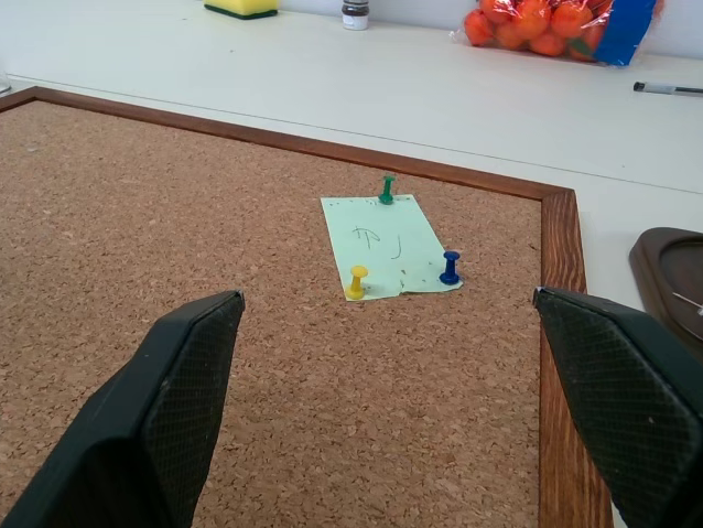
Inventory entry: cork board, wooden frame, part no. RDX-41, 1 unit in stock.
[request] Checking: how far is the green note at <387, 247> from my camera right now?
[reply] 0.201 m
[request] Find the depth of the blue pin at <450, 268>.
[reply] 0.181 m
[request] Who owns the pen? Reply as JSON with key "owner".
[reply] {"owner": "can't tell from the photo"}
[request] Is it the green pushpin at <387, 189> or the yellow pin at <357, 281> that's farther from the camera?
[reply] the green pushpin
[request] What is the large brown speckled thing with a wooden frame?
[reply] A cork board
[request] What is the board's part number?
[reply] RDX-41
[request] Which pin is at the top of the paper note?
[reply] The green one
